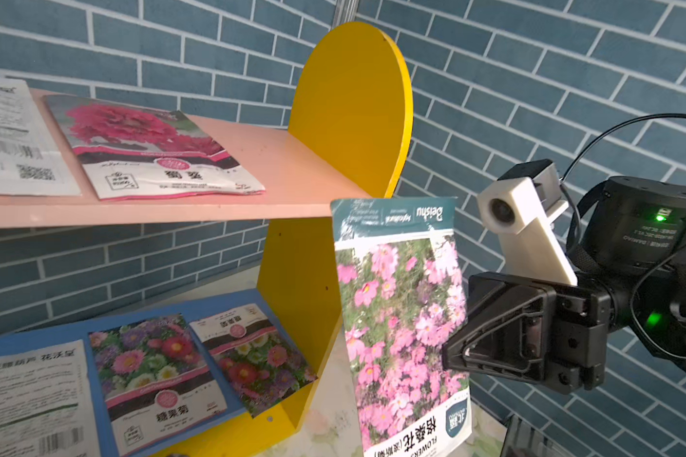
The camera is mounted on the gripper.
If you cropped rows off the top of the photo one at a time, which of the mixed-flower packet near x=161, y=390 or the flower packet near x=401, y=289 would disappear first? the flower packet
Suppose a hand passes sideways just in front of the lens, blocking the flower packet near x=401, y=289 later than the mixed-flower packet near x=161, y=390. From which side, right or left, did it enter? left
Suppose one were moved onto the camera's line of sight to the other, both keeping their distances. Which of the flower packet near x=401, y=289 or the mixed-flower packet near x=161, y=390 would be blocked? the mixed-flower packet
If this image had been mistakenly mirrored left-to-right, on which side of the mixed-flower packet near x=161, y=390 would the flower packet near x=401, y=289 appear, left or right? left
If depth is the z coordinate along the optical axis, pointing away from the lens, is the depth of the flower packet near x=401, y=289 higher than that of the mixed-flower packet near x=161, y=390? no
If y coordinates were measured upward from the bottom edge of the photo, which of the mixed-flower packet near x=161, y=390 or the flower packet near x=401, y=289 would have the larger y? the flower packet
